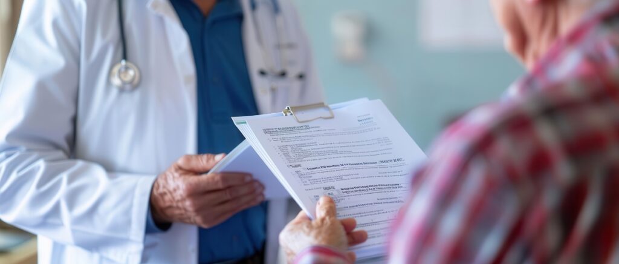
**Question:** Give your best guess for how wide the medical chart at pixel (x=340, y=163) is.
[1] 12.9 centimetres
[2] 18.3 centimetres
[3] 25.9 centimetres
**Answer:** [2]

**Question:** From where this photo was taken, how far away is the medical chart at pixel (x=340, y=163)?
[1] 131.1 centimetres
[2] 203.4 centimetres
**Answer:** [1]

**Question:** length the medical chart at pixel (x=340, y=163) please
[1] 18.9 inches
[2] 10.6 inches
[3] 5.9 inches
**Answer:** [2]

